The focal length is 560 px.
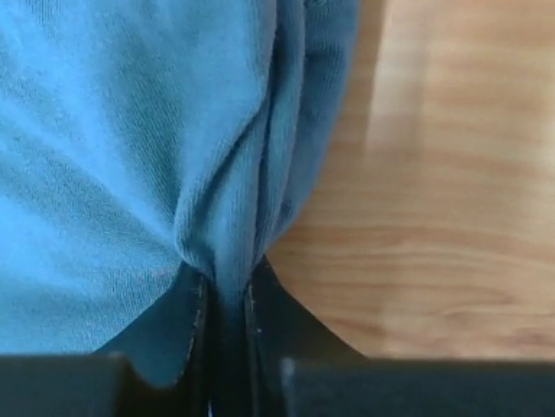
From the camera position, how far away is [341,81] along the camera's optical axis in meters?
0.122

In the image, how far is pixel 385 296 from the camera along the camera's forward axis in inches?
5.65

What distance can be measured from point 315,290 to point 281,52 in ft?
0.214

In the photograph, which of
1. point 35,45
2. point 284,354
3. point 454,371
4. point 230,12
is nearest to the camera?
point 454,371

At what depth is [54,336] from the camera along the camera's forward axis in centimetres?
16.8

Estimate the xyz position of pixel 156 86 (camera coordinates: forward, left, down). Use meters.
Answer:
(0.118, 0.026, -0.026)

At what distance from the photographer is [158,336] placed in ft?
0.285

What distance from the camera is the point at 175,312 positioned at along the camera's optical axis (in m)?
0.098

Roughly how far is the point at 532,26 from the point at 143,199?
0.089 meters

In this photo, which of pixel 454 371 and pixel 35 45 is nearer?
pixel 454 371

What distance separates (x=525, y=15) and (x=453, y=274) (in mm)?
59

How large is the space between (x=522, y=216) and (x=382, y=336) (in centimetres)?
4.7

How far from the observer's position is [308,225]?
0.144 meters

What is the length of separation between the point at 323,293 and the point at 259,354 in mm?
71

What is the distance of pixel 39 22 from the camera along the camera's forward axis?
120 mm

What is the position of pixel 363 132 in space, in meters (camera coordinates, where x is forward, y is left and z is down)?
(0.129, -0.019, -0.017)

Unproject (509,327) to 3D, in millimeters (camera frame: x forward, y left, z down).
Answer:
(135, -54, 28)

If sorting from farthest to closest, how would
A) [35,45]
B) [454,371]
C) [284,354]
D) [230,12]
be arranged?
[35,45] → [230,12] → [284,354] → [454,371]

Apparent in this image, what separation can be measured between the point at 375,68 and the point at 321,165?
2.5 centimetres

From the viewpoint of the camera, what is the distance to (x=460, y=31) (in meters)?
0.114

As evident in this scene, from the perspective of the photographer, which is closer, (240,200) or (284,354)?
(284,354)

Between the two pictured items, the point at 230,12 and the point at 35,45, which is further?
the point at 35,45

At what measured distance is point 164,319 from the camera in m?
0.095
